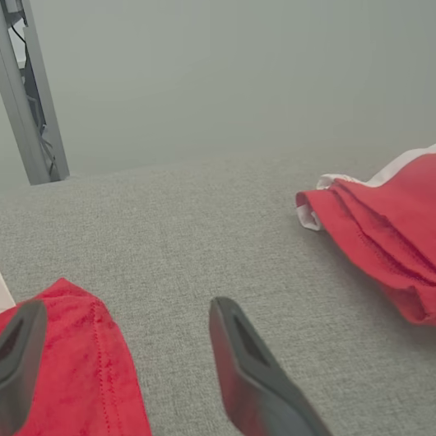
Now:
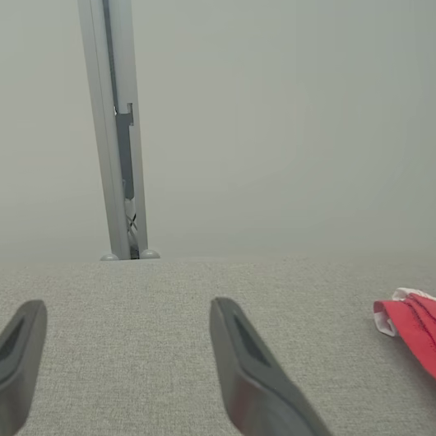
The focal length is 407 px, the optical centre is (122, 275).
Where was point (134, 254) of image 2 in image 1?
[57, 183]
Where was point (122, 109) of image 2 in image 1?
[11, 7]
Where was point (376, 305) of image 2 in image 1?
[298, 198]
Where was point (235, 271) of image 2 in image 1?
[149, 181]
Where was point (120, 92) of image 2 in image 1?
out of view
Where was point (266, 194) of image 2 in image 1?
[191, 99]
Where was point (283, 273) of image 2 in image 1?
[201, 177]
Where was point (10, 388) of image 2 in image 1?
on the gripper
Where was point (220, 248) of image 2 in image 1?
[149, 165]
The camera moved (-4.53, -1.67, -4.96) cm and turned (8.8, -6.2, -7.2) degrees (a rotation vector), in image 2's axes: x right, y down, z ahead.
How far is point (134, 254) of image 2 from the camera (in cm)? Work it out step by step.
Match in image 1: (57, 183)
Lens distortion: small
Without the rotation = (57, 183) rotated by (-8.8, 6.2, 7.2) degrees = (110, 243)
Disparity in x = 110 - 134 = -24 px
Pixels from centre = 110 - 122 = -12 px
Depth = (focal length × move right - pixels from centre × move ahead) / disparity = (407 × (-4.53) - (-12) × (-4.96)) / (-24) = (-1843.71 - 59.52) / (-24) = -1903.23 / (-24) = 79.3 cm
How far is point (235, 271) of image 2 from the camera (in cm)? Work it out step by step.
Match in image 1: (149, 181)
Lens distortion: small
Without the rotation = (149, 181) rotated by (-8.8, 6.2, 7.2) degrees = (200, 251)
Disparity in x = 200 - 235 = -35 px
Pixels from centre = 200 - 122 = 78 px
Depth = (focal length × move right - pixels from centre × move ahead) / disparity = (407 × (-4.53) - 78 × (-4.96)) / (-35) = (-1843.71 - (-386.88)) / (-35) = -1456.83 / (-35) = 41.6 cm
